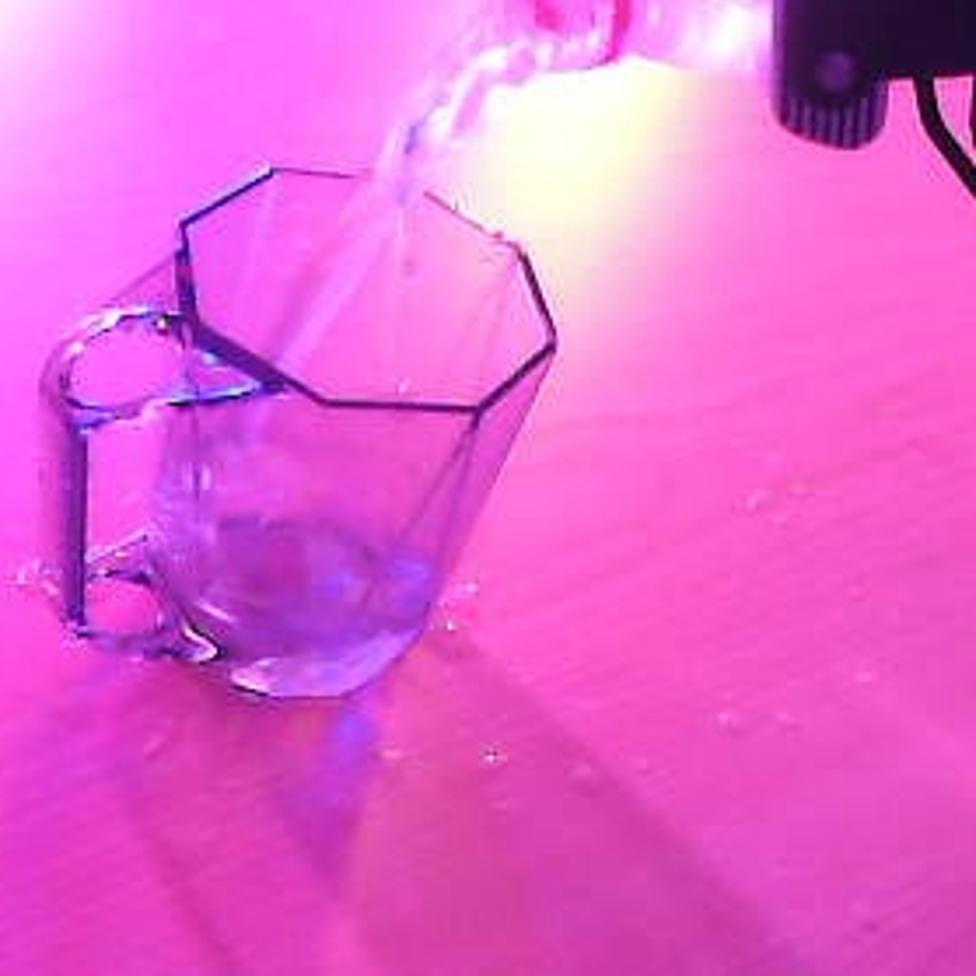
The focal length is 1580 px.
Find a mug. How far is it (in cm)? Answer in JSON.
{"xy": [292, 411], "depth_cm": 30.6}
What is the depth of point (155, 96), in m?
0.560
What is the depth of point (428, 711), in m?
0.388
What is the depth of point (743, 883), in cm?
37.3
